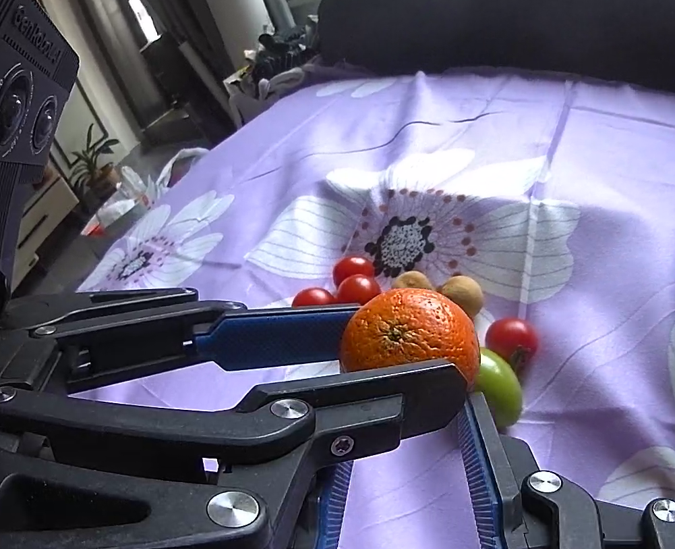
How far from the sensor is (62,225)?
1803 mm

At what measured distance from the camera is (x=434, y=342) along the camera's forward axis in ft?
0.338

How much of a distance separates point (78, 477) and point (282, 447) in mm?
33

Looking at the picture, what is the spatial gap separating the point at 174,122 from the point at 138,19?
2.435ft

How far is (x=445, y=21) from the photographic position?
534 millimetres

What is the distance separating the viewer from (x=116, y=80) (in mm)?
2077

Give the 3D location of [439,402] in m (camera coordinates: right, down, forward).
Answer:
(0.024, 0.030, 0.093)

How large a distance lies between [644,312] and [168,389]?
275 millimetres

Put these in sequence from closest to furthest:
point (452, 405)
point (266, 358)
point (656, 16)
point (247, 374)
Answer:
point (452, 405) → point (266, 358) → point (247, 374) → point (656, 16)

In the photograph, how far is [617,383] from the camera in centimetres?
14.3

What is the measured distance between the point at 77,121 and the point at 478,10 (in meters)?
2.245

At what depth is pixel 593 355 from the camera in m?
0.163

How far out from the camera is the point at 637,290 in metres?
0.171

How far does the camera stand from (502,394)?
0.168 m

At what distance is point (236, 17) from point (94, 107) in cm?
144.4

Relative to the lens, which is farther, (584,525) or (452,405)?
(452,405)

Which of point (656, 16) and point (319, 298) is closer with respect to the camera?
point (319, 298)

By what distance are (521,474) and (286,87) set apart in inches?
30.27

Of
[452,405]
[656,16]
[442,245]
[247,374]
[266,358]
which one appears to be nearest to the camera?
[452,405]

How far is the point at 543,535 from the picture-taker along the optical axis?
58 millimetres

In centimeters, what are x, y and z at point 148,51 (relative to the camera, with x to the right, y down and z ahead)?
(-67.6, -75.5, 117.7)

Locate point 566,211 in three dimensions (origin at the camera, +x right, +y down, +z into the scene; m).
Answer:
(0.140, -0.041, 0.227)

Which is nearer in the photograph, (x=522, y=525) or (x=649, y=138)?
(x=522, y=525)
